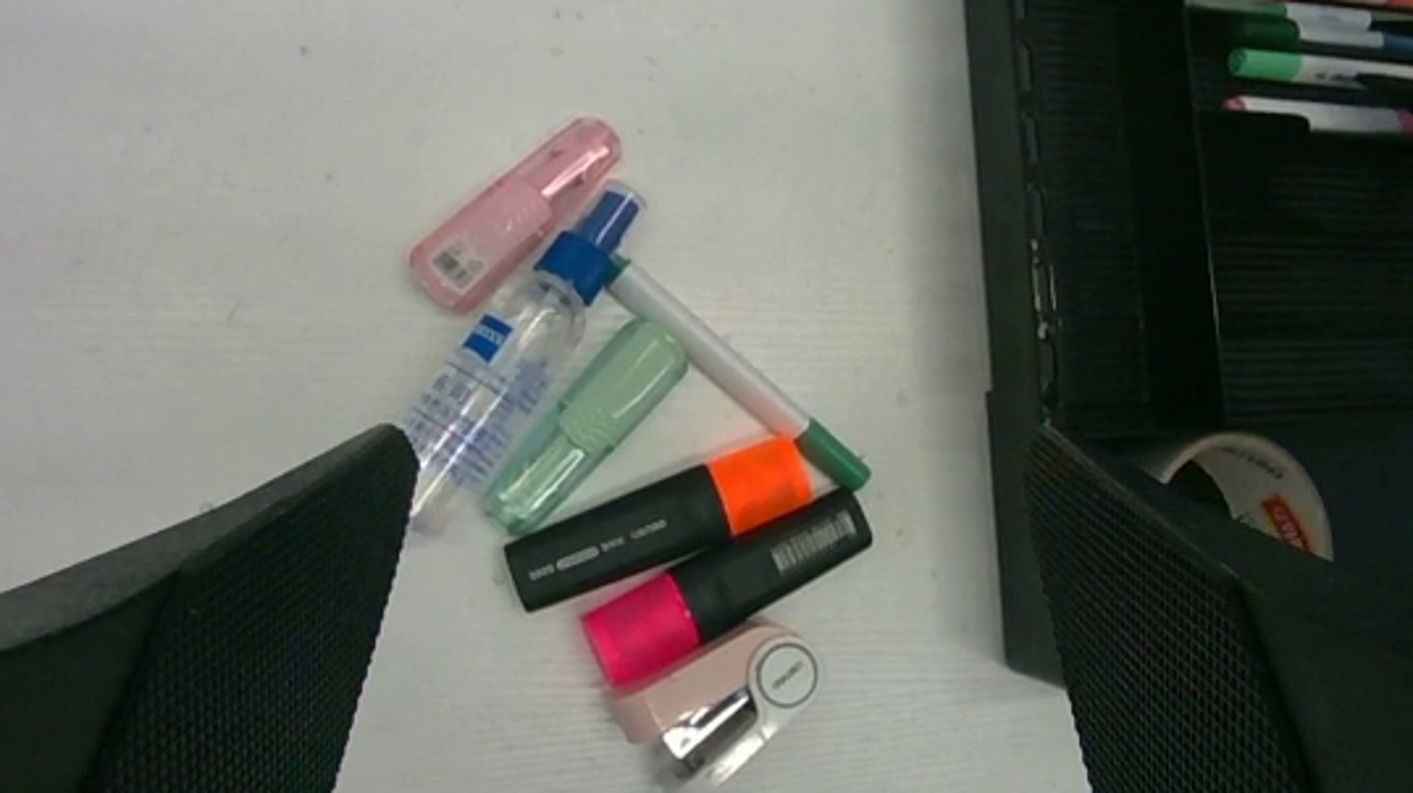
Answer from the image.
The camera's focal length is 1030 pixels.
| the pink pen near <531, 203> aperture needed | 2.5 centimeters |
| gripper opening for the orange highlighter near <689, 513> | 2.5 centimeters |
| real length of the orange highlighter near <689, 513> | 10.5 centimeters |
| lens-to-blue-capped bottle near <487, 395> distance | 31.8 centimeters |
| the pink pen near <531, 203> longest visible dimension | 8.5 centimeters |
